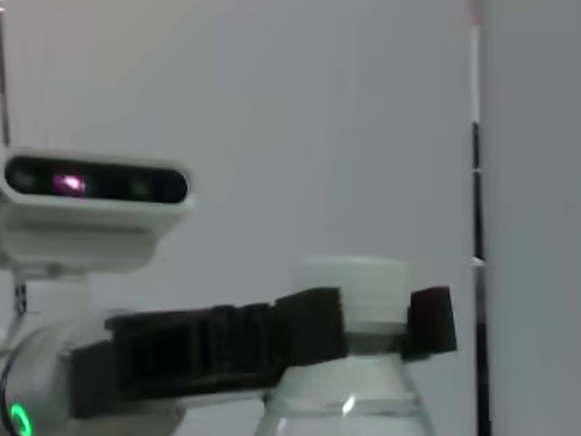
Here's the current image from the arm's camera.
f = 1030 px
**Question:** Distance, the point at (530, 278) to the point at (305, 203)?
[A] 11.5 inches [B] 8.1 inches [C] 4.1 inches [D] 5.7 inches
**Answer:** B

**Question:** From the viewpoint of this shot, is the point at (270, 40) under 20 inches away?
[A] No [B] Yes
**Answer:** A

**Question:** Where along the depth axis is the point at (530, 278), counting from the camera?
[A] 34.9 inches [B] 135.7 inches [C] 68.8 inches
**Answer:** A

